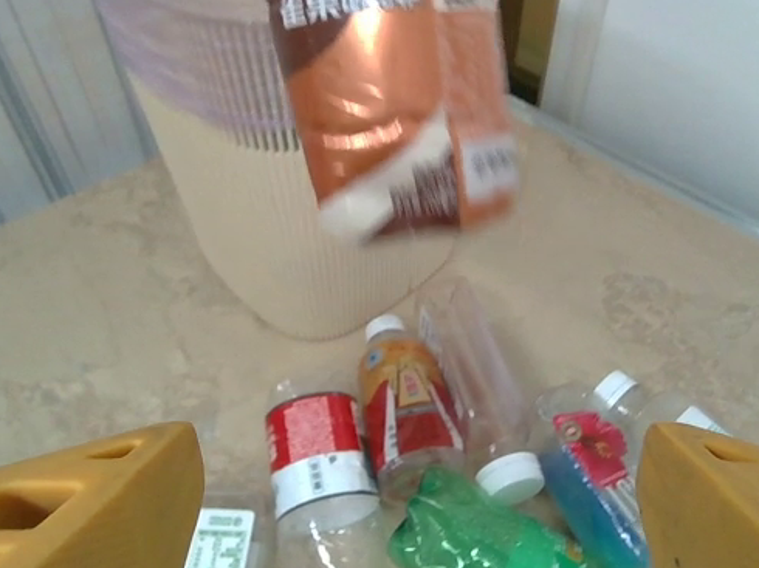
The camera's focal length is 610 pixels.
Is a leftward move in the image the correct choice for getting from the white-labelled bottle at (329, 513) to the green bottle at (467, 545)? no
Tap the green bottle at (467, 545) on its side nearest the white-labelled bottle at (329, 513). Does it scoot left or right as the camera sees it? right
